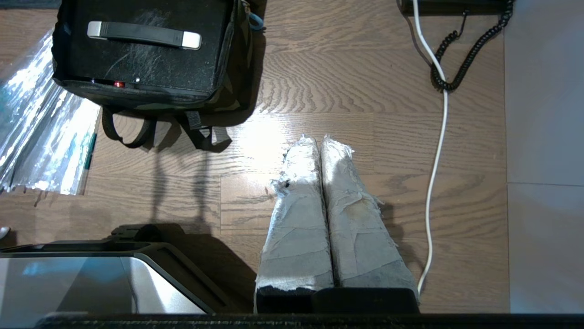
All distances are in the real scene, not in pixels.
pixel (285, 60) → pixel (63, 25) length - 40.8 cm.
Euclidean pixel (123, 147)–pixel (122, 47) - 23.9 cm.
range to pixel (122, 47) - 50.3 cm.
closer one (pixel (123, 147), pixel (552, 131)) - Pixel (552, 131).
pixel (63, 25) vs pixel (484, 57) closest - Pixel (63, 25).
